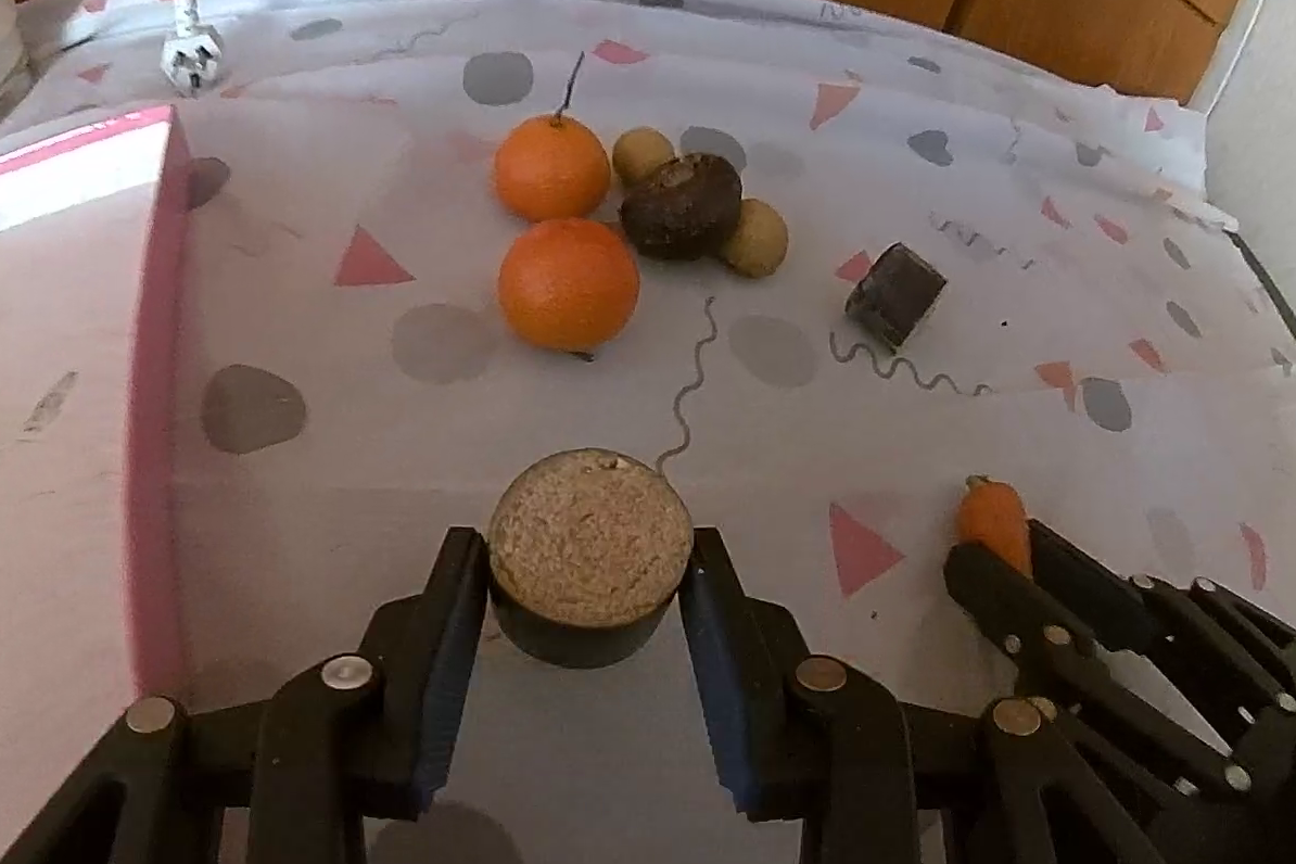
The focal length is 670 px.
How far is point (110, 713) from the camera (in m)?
0.104
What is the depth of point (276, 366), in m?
0.172
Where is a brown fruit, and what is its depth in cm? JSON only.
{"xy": [684, 212], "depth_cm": 21.2}
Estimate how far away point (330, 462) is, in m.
0.156
